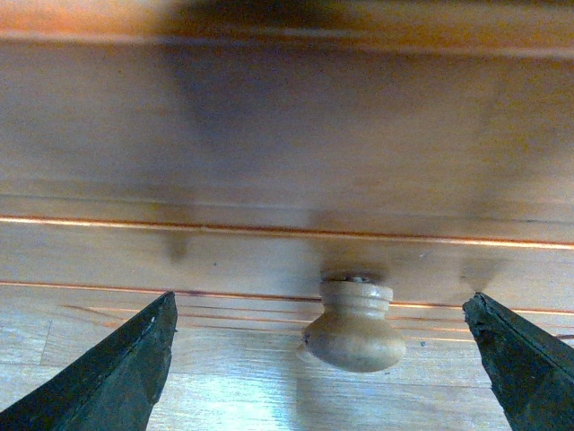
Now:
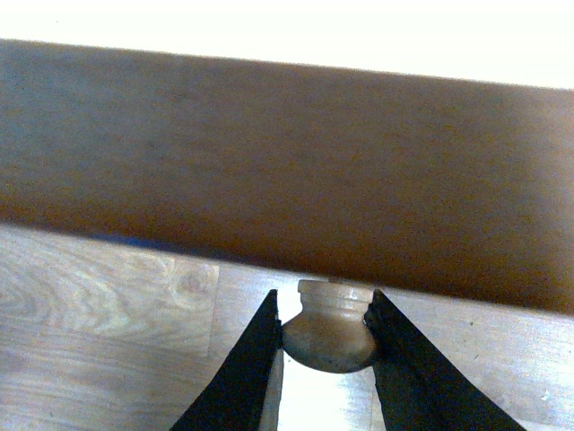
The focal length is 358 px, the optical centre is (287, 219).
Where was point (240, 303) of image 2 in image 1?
out of view
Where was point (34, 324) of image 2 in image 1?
out of view
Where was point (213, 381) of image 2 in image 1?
on the gripper
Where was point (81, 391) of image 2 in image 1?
out of view
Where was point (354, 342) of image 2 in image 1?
moved
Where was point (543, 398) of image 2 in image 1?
out of view
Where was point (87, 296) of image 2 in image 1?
out of view
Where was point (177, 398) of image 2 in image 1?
out of view
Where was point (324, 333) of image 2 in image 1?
moved
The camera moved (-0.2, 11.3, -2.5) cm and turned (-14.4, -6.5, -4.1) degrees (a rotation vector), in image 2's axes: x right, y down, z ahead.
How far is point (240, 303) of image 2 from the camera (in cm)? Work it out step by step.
In image 1: out of view, so can't triangulate
Estimated depth ≈ 41.1 cm
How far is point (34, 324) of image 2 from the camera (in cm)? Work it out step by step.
In image 1: out of view, so can't triangulate
Estimated depth ≈ 43.5 cm
